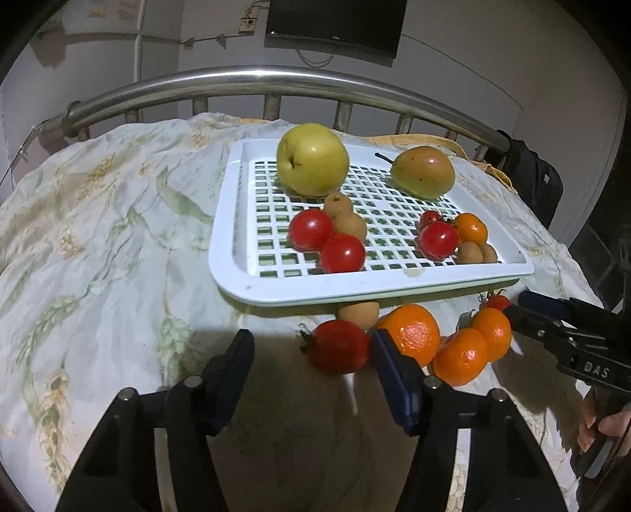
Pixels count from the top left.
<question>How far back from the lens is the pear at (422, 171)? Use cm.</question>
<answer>Roughly 24.1cm from the viewpoint.</answer>
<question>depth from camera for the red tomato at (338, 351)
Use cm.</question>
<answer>Roughly 11.3cm.</answer>
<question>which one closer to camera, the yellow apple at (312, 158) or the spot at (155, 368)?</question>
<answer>Closer: the spot at (155, 368)</answer>
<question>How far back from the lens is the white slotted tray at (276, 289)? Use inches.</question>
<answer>Depth: 4.6in.</answer>
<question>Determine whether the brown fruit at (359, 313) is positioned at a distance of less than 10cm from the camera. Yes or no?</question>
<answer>No</answer>
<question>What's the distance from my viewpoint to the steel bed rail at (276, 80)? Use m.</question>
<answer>0.321m, roughly.</answer>
